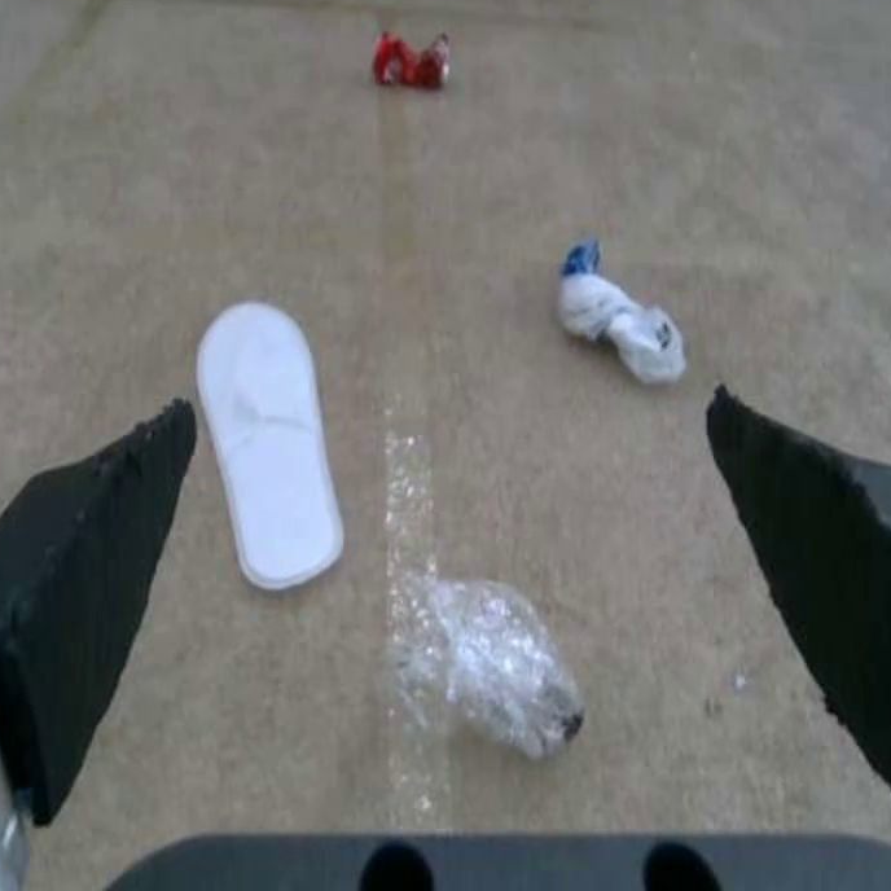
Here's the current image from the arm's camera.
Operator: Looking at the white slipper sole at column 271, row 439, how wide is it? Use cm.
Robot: 9.8 centimetres
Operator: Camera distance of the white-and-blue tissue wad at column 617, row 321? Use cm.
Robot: 64.4 centimetres
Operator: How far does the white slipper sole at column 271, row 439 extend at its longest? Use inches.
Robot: 10.9 inches
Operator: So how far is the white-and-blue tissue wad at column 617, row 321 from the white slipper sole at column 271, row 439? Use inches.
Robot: 14.0 inches
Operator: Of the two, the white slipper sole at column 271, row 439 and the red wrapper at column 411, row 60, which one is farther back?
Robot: The red wrapper
